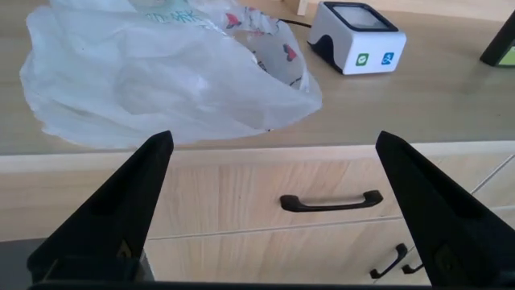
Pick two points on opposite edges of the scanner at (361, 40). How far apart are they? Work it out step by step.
Actual size ≈ 13.4 cm
Edge pixels: (311, 25), (402, 54)
Apparent size = √((402 − 311)² + (54 − 25)²) = 96 px
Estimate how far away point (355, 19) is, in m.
0.362
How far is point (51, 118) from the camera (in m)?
0.203
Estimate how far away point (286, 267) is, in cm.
40.6
